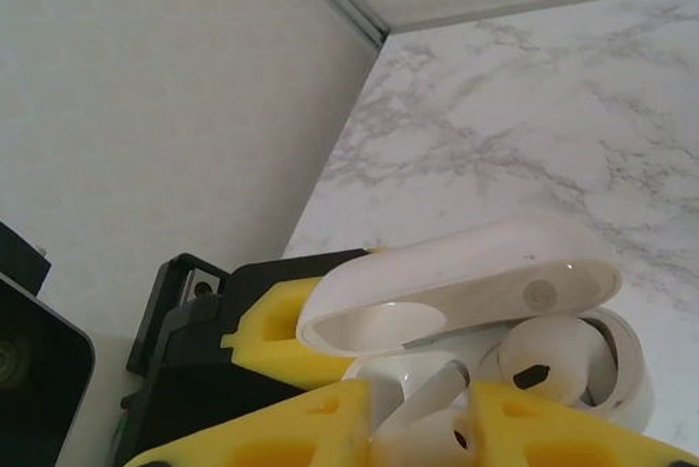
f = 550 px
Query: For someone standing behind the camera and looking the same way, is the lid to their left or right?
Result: right
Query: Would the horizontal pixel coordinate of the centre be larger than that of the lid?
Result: no
